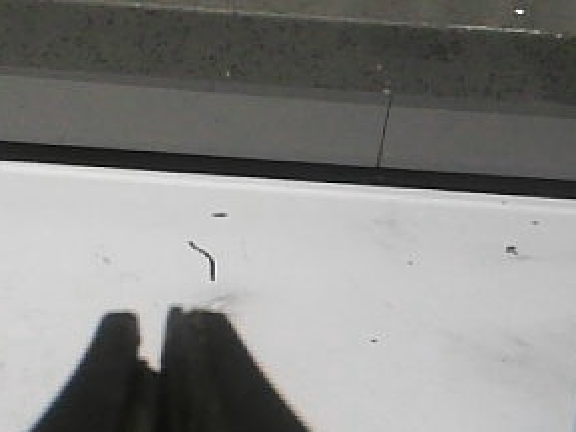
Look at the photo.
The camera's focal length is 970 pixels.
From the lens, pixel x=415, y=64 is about 52.1cm away.
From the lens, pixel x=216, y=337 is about 11.2cm away.
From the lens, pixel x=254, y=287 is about 45.2cm away.
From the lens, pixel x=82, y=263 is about 45.2cm away.
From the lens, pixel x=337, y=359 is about 41.5cm away.
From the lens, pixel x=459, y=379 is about 41.4cm away.
